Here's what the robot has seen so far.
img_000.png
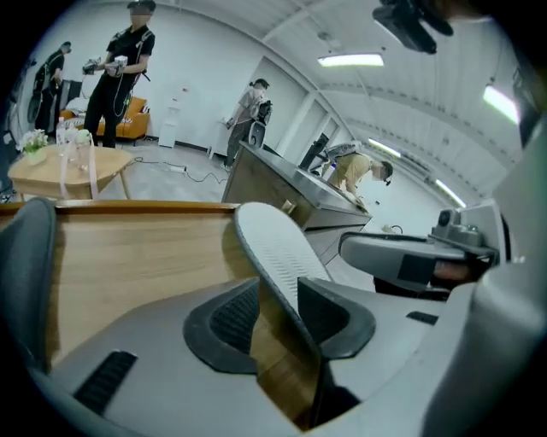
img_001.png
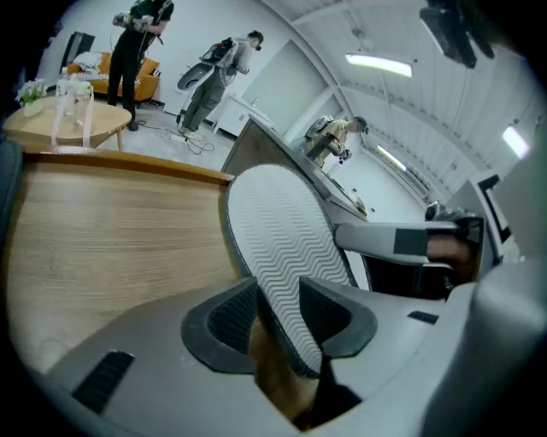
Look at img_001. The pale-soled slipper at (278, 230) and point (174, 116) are 2.81 metres apart.
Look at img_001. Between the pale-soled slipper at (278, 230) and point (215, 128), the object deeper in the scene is point (215, 128).
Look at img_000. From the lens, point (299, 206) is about 0.27 metres away.
